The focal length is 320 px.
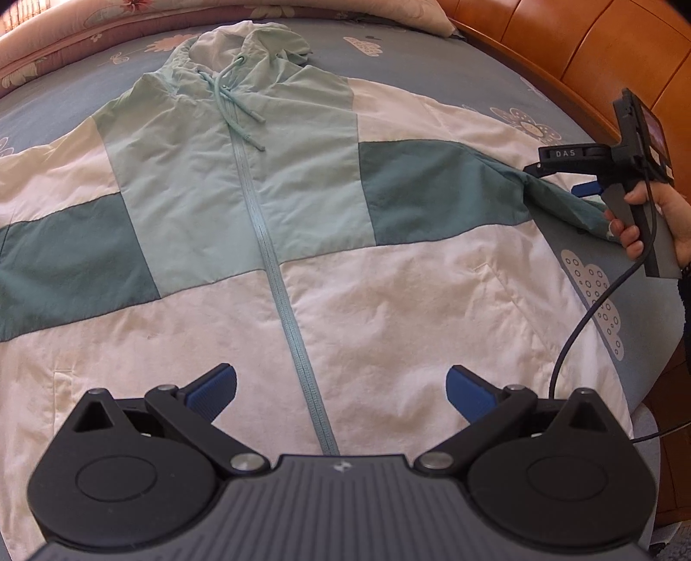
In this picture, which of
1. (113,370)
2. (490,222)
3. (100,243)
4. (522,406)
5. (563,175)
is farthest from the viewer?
(563,175)

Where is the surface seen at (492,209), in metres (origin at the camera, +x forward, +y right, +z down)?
(0.276, 0.143, -0.078)

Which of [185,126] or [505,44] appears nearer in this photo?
[185,126]

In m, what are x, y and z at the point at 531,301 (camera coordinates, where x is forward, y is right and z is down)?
(0.237, 0.158, 0.008)

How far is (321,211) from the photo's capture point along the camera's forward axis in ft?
0.794

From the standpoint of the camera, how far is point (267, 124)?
11.29 inches

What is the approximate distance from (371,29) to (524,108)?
0.452m

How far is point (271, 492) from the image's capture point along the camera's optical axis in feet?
0.160

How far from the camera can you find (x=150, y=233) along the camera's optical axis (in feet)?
0.674

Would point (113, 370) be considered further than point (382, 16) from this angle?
No

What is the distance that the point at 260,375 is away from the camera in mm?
172

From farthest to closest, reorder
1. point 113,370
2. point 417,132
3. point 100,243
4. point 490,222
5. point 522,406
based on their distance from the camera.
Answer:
1. point 417,132
2. point 490,222
3. point 100,243
4. point 113,370
5. point 522,406

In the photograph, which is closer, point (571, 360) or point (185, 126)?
point (571, 360)

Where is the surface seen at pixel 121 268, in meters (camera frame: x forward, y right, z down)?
(0.186, -0.154, -0.017)

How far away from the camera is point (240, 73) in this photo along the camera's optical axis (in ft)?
1.036

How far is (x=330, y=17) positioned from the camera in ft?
2.194

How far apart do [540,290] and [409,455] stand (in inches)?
7.27

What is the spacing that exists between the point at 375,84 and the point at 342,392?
1.267ft

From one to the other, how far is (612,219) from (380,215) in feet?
0.870

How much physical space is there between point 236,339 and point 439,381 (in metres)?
0.126

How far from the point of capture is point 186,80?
11.41 inches

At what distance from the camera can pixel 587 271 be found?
284mm

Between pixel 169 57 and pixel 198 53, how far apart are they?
0.181 ft
